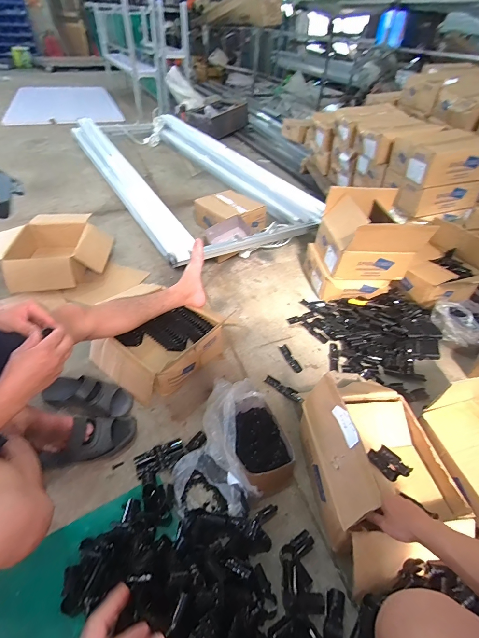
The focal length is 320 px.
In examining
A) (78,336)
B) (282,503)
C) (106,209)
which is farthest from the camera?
(106,209)

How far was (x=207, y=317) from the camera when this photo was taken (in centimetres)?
110.3

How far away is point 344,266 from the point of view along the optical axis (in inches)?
48.68

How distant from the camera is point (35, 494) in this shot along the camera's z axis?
1.733 ft

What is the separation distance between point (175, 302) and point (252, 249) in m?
0.63

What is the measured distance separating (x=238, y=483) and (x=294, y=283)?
3.017 feet

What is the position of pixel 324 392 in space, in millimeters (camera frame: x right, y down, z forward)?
(205, 176, 773)

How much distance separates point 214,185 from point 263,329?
1.35 m

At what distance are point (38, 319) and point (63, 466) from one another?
1.388 ft

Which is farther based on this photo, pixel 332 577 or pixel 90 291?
pixel 90 291

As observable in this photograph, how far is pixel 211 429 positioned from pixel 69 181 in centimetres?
218.0

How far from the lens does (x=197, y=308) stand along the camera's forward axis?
115.3 centimetres

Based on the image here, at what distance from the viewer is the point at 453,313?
3.839 ft

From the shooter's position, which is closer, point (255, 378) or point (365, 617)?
point (365, 617)

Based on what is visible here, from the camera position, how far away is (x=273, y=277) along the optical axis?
151.2cm

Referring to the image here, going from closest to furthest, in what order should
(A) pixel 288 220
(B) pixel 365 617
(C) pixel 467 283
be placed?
(B) pixel 365 617 < (C) pixel 467 283 < (A) pixel 288 220

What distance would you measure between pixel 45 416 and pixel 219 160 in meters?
2.08

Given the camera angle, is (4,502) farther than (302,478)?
No

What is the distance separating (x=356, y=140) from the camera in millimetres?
1649

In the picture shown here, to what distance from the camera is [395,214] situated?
1447mm

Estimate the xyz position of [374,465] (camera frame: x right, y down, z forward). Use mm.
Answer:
(329, 357, 784)

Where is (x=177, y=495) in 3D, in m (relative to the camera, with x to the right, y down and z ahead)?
(-0.152, 0.437, 0.796)

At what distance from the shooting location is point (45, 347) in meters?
0.57
